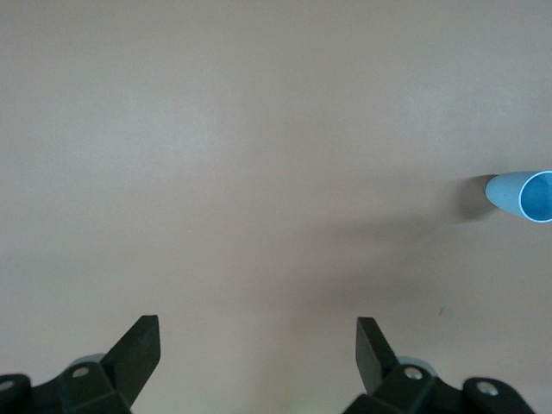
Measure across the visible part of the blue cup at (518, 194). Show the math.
Actual size ≈ 7.0 cm
Opposite edges: (518, 172), (518, 215)
Apparent size = 215 − 172 = 43 px
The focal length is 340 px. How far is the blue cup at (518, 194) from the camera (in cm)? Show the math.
Distance = focal length × actual size / apparent size = 340 × 7.0 / 43 = 55.3 cm
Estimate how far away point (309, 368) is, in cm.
65.3
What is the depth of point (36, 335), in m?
0.641
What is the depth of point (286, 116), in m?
0.577
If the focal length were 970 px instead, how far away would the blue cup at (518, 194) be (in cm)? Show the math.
Distance = focal length × actual size / apparent size = 970 × 7.0 / 43 = 157.9 cm
